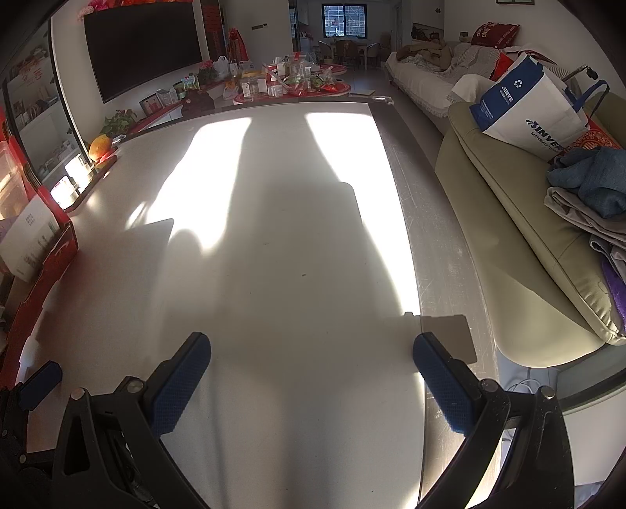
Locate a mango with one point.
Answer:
(100, 147)

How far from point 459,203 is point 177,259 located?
2.688 feet

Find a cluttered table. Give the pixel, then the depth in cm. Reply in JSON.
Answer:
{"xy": [290, 80], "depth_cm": 111.2}

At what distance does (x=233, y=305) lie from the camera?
13.7cm

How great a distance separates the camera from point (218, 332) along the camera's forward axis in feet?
0.414

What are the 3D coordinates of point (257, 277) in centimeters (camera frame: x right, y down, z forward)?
(-3.5, 0.9, 14.8)

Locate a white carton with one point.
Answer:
[27, 235]

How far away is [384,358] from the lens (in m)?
0.113

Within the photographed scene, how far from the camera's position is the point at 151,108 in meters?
1.799

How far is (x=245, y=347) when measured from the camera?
0.395 feet

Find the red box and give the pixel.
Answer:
[43,270]

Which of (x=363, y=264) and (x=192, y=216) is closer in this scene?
(x=363, y=264)

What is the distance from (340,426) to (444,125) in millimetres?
1526

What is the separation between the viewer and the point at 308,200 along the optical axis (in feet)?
0.624

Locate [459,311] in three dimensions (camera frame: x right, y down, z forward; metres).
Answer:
(0.088, 0.028, 0.123)

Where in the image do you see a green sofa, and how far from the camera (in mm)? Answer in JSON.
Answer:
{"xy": [509, 188], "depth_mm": 437}

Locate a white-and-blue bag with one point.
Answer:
(524, 106)

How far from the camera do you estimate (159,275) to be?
15.3 centimetres

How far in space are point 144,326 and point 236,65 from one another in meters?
4.133

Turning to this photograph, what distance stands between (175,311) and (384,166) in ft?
0.725

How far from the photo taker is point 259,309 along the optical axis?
0.134m

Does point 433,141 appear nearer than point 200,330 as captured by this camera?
No
